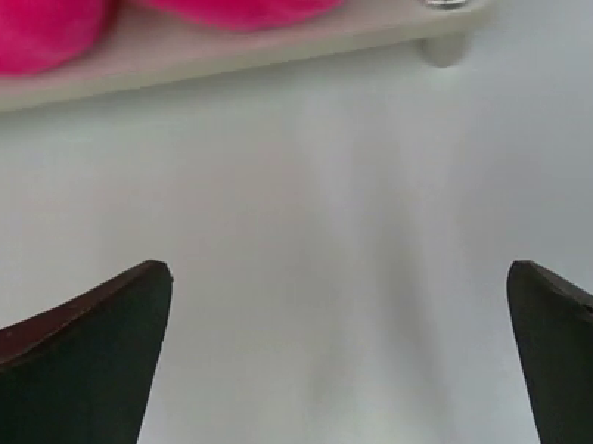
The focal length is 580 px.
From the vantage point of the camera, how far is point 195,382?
0.297 metres

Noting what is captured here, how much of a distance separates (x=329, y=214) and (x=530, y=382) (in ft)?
0.576

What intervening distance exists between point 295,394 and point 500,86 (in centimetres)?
19.0

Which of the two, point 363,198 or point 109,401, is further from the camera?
point 363,198

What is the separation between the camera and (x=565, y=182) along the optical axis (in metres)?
0.279

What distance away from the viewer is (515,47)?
0.298 meters

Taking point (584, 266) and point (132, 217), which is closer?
point (584, 266)

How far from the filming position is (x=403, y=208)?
0.956ft

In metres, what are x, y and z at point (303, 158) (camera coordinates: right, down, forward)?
(0.004, -0.034, 0.307)

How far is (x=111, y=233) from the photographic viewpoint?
322mm

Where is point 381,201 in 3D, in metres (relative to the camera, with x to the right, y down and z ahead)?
(0.044, -0.011, 0.294)

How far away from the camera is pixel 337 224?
0.297 meters

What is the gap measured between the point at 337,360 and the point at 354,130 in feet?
0.387

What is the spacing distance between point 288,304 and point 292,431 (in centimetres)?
6.0

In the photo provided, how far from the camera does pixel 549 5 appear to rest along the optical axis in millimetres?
300

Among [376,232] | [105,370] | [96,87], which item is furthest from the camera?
[376,232]

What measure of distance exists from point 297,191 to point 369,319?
0.076m

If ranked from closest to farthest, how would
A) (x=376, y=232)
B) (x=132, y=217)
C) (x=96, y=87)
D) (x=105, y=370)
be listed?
(x=105, y=370) < (x=96, y=87) < (x=376, y=232) < (x=132, y=217)

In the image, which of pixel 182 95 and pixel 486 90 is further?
pixel 182 95

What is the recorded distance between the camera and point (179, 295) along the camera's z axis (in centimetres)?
30.7

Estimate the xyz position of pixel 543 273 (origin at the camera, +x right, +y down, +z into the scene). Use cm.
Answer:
(5.7, 1.2, 12.8)

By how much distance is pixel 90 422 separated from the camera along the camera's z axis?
11.0 cm

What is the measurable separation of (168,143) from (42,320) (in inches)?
8.98
